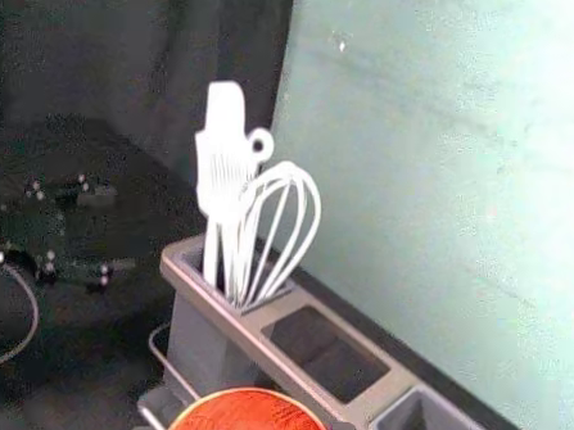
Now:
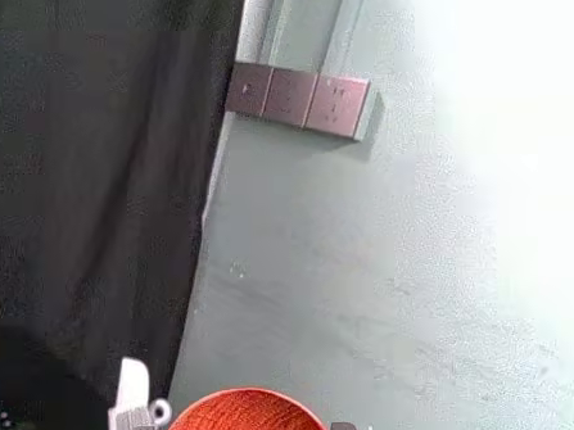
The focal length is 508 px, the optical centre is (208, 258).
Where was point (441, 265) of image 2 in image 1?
out of view
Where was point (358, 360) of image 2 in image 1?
[485, 136]
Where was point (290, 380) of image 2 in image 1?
[396, 166]
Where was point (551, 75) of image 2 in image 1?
out of view
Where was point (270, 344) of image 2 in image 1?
[374, 126]
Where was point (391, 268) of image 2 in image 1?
[549, 10]
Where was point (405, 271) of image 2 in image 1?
[570, 11]
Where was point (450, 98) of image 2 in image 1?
out of view
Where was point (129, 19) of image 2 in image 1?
out of view
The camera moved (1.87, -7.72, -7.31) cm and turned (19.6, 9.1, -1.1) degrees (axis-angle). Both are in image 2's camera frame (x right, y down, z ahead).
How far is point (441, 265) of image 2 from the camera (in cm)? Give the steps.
Same point in image 1: out of view, so can't triangulate
Estimated depth ≈ 73.0 cm
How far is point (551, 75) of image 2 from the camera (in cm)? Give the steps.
Same point in image 1: out of view, so can't triangulate
Estimated depth ≈ 62.9 cm
